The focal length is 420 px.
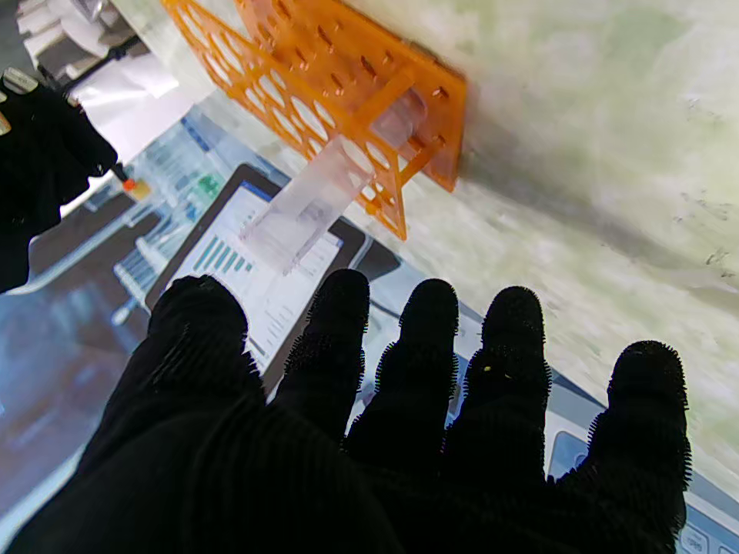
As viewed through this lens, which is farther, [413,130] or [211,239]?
[211,239]

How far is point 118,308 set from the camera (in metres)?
0.852

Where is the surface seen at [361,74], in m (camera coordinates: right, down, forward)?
(-0.005, -0.126, 0.260)

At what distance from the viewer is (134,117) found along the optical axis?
1.286 m

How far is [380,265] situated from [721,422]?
542 mm

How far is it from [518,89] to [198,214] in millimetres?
875

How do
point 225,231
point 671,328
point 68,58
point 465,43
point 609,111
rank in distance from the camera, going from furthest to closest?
point 68,58 → point 225,231 → point 671,328 → point 465,43 → point 609,111

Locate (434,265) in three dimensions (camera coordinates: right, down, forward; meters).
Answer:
(0.074, -0.013, 0.474)

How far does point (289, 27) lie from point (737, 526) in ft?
2.168

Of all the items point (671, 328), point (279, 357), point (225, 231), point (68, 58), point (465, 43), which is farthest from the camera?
point (68, 58)

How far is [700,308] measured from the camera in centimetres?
19.4

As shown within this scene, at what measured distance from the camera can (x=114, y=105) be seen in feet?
4.206

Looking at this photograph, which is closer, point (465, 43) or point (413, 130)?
point (465, 43)

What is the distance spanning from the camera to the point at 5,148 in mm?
180

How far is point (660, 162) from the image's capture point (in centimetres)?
15.2

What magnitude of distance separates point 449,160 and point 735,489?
1.121 ft

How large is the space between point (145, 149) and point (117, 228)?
0.212 meters

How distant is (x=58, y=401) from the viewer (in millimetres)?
777

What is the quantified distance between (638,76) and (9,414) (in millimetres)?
1047

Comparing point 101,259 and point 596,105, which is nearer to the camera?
point 596,105

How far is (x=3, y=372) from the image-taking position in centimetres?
83.0

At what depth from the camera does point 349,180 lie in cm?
21.3

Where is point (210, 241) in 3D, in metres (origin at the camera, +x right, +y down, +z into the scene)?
(-0.335, -0.074, 0.893)
